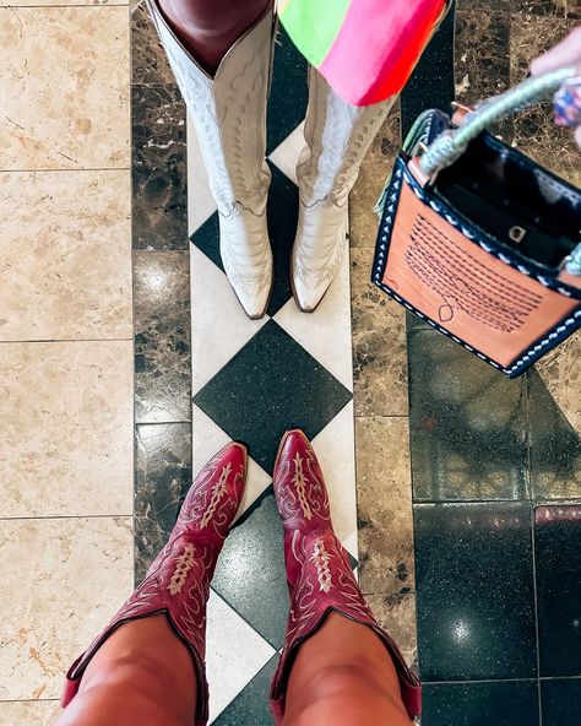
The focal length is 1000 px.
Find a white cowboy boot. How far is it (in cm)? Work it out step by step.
Location: (327, 187)
Edges: (305, 312), (342, 101)
Apparent size = √((342 − 305)² + (312 − 101)²) = 214 px
Actual size ≈ 28.6 cm
Depth = focal length × actual size / apparent size = 1000 × 28.6 / 214 = 133.6 cm
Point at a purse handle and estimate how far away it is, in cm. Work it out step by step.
Location: (489, 117)
Edges: (419, 166), (574, 68)
Apparent size = √((574 − 419)² + (166 − 68)²) = 183 px
Actual size ≈ 17.7 cm
Depth = focal length × actual size / apparent size = 1000 × 17.7 / 183 = 96.7 cm
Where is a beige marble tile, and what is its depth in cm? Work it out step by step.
Location: (384, 505)
Edges: (381, 418), (387, 592)
Apparent size = √((387 − 381)² + (592 − 418)²) = 174 px
Actual size ≈ 28.6 cm
Depth = focal length × actual size / apparent size = 1000 × 28.6 / 174 = 164.4 cm
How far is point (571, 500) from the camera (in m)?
1.66
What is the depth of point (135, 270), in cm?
165.4
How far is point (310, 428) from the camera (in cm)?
165.0
